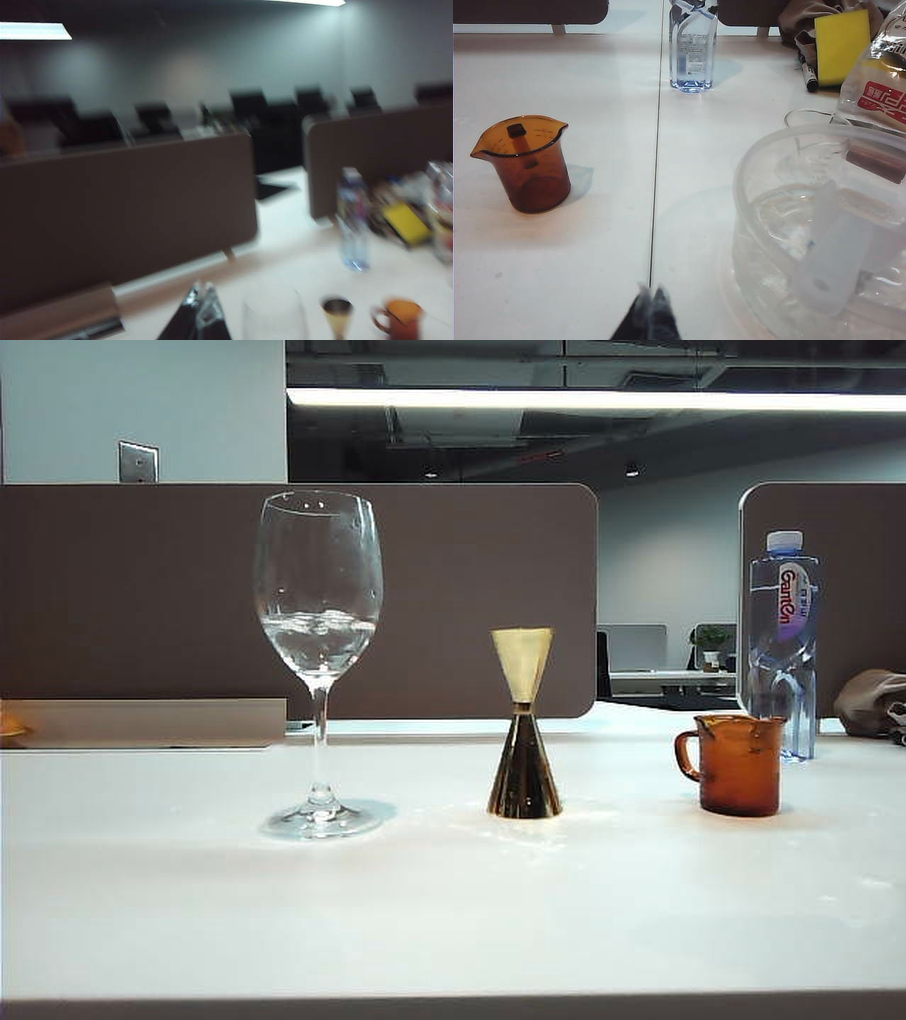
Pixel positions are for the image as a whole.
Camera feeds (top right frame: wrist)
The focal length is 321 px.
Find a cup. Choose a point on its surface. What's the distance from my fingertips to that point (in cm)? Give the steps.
Where the fingertips would meet: pixel (653, 294), depth ≈ 9.6 cm
Cup: pixel (527, 167), depth ≈ 23.6 cm
Ahead = object depth - fingertip depth = 23.6 - 9.6 = 14.0 cm
Right of the fingertips ≈ -10.5 cm
Down from the fingertips ≈ -3.9 cm
Total distance = √(ahead² + right² + down²) = √(14.0² + (-10.5)² + (-3.9)²) = 17.9 cm
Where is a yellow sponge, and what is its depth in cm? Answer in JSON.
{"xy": [842, 42], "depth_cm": 44.4}
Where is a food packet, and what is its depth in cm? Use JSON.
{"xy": [881, 85], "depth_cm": 33.8}
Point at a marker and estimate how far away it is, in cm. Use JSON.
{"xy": [807, 71], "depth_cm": 48.3}
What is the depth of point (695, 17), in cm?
38.4
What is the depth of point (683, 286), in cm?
21.9
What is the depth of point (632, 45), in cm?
59.4
